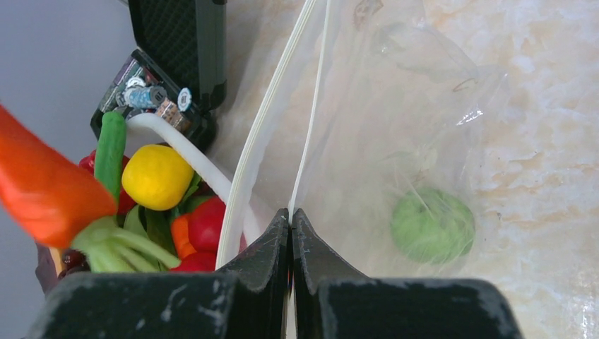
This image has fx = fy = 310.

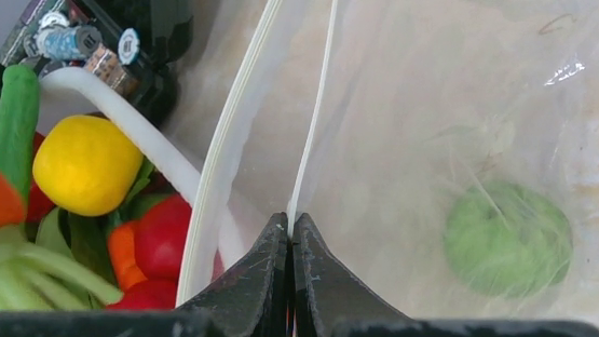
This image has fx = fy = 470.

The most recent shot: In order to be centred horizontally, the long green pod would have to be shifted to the right.
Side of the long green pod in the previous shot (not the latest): left.
